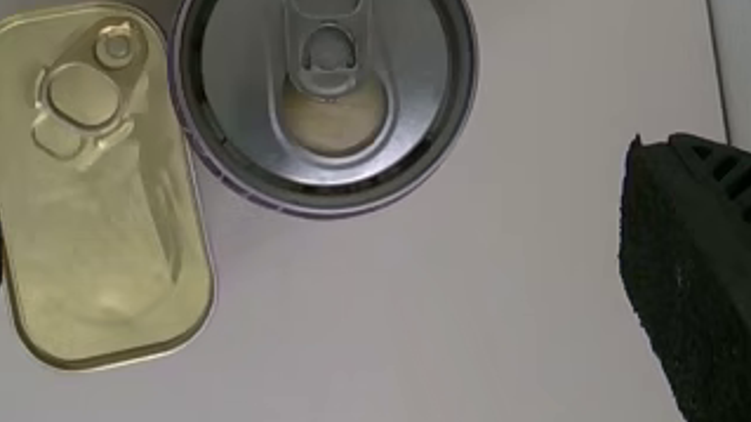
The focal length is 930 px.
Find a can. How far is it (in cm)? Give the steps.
Position in the image: (323, 43)
Edges: (170, 62), (476, 62)
Apparent size = 476 - 170 = 306 px
Real size ≈ 5.5 cm
Distance = focal length · real size / apparent size = 930 · 5.5 / 306 = 16.7 cm
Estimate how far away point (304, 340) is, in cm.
31.0
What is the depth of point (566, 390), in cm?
32.3
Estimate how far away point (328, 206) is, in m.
0.16
